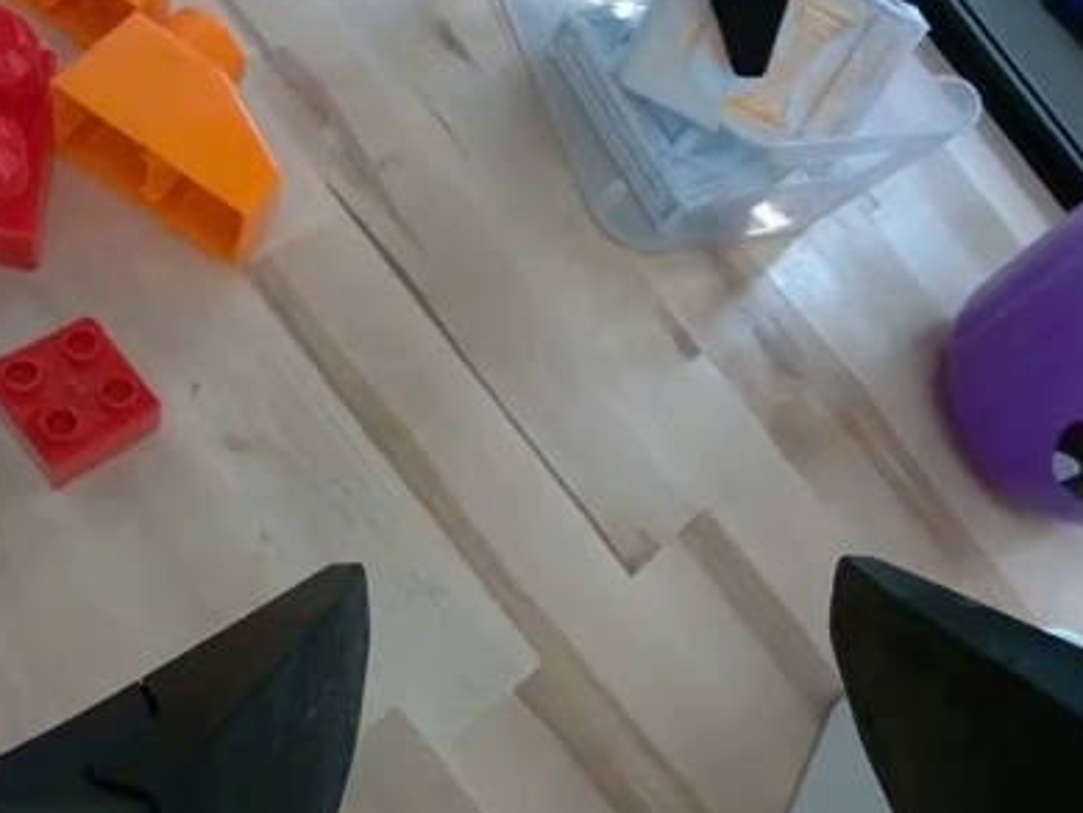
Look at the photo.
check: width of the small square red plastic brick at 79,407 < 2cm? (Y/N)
N
